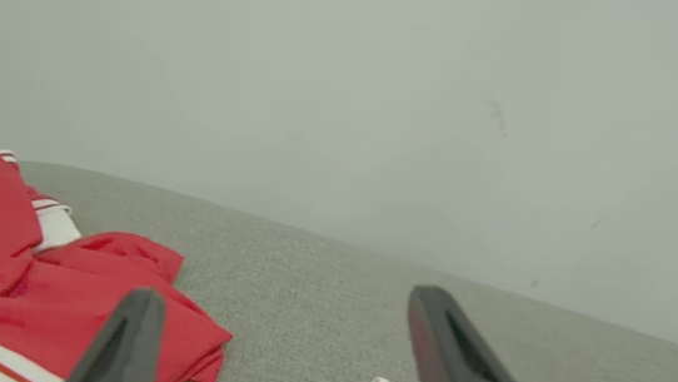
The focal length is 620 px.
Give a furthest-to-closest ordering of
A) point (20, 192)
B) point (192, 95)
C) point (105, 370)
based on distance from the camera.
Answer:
1. point (192, 95)
2. point (20, 192)
3. point (105, 370)

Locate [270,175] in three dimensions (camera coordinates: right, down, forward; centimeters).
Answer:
(-7.7, -1.5, 68.9)

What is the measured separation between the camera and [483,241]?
0.72 metres

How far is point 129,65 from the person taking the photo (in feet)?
2.10

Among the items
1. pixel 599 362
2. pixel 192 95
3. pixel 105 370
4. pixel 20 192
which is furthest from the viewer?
pixel 192 95

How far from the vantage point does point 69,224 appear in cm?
31.8

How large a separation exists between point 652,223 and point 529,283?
0.14 m

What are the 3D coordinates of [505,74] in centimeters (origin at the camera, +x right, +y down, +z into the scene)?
(16.5, -11.5, 65.0)

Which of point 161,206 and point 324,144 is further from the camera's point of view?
point 324,144

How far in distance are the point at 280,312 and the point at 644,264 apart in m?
0.56

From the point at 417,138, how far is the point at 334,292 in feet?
1.13

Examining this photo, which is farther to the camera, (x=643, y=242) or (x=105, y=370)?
(x=643, y=242)

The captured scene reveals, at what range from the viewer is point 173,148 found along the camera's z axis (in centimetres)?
67.6

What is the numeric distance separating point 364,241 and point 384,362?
1.354 ft

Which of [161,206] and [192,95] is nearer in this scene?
[161,206]

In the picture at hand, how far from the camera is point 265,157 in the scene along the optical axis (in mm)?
680

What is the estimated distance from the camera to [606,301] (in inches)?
29.76

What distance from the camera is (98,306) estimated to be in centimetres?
25.4

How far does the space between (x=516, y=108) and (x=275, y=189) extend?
267 millimetres

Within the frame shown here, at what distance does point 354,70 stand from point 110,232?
36.1 cm

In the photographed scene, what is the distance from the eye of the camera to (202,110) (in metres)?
0.66

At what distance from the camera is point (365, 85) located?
0.65 meters

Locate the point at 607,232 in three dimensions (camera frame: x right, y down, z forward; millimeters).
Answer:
(295, 48, 720)
